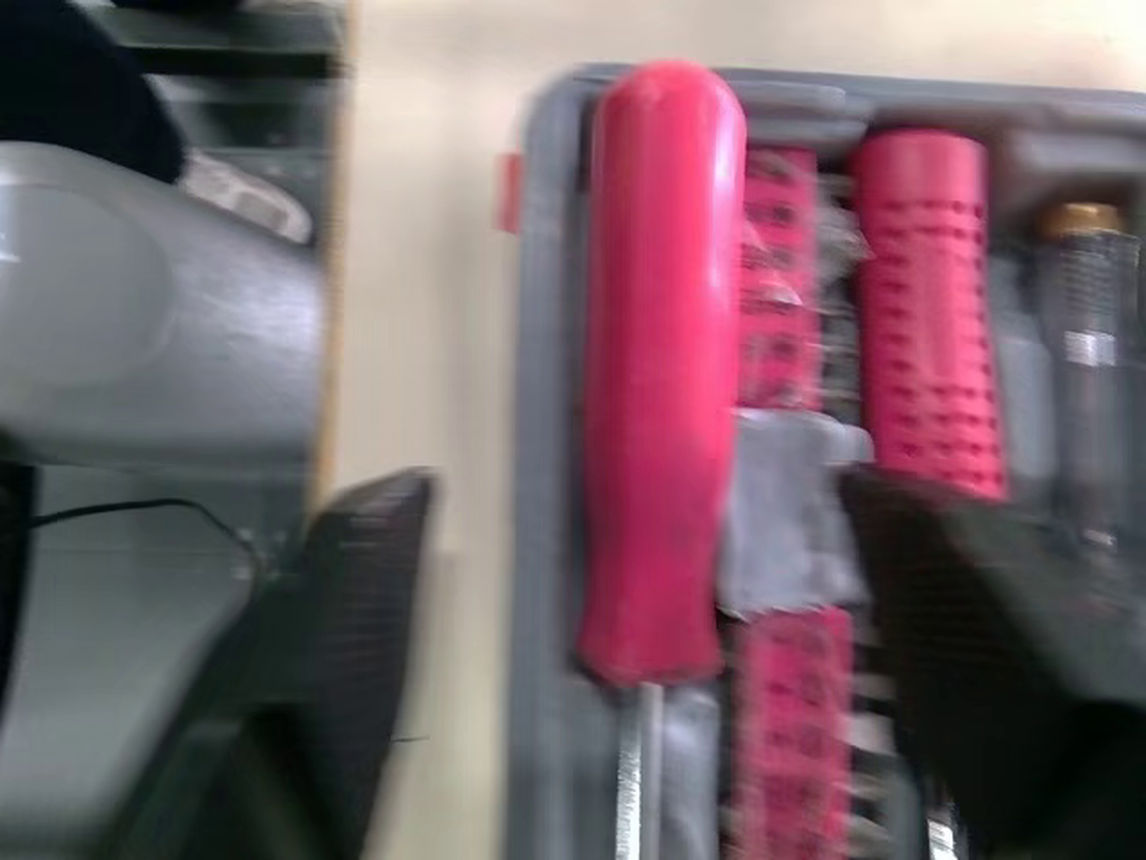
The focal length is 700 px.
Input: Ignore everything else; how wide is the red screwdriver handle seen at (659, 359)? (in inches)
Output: 0.9in
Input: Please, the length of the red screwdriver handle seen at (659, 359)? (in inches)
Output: 3.7in
